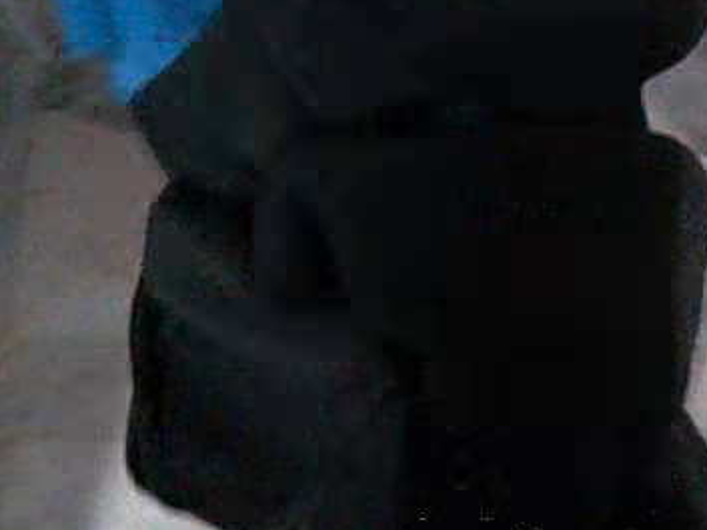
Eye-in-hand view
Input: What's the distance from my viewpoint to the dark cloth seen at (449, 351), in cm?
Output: around 6.6 centimetres
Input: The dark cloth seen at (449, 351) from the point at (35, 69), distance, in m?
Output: around 1.260 metres
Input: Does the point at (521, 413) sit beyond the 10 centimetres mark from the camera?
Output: no
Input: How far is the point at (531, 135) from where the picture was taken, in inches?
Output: around 2.5 inches
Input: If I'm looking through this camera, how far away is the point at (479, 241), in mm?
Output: around 65 millimetres
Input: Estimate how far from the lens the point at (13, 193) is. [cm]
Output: around 106.0 centimetres
